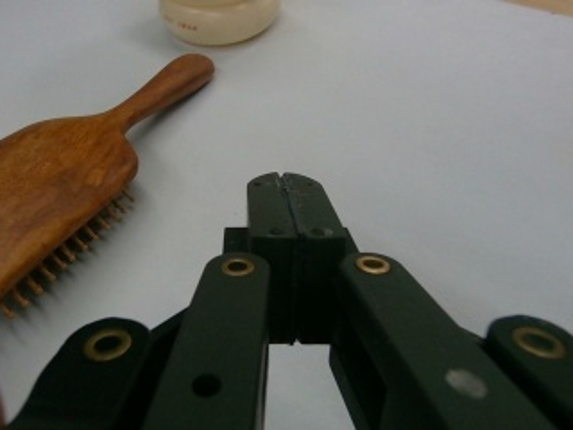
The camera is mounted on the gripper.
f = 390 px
> I'd like to know how much farther the hairbrush at (9, 215) is than point (285, 291) from where the camera is. Use cm. Leave out the unit.
8.8
> Estimate how far from the lens point (337, 253) is. Use cm. Leave out the unit.
8.4
> Which is farther from the spot the photo was taken from, point (287, 115) or point (554, 206)?
point (287, 115)
